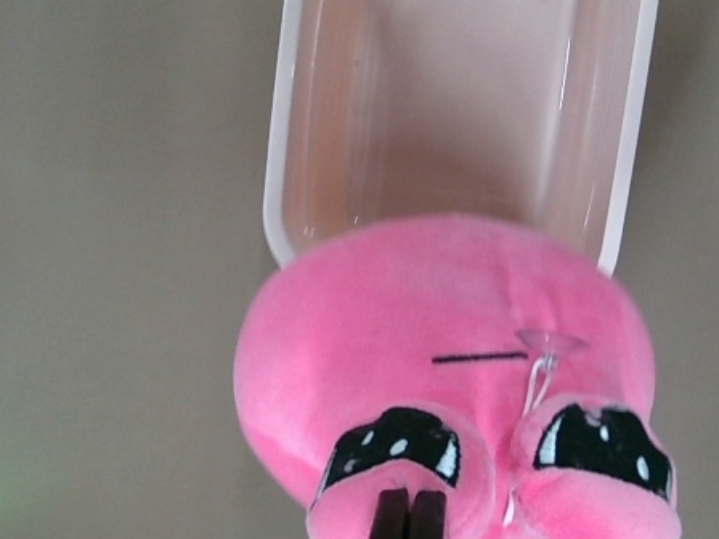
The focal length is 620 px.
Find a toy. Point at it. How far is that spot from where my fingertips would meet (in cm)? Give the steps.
Where the fingertips would meet: pixel (412, 525), depth ~ 16.4 cm
Toy: pixel (454, 353), depth ~ 21.0 cm
Ahead = object depth - fingertip depth = 21.0 - 16.4 = 4.6 cm
Right of the fingertips ~ 1.1 cm
Down from the fingertips ~ -4.1 cm
Total distance = sqrt(ahead**2 + right**2 + down**2) = sqrt(4.6**2 + 1.1**2 + (-4.1)**2) = 6.3 cm
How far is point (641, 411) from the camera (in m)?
0.207
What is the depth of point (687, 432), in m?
0.568
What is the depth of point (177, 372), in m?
0.556
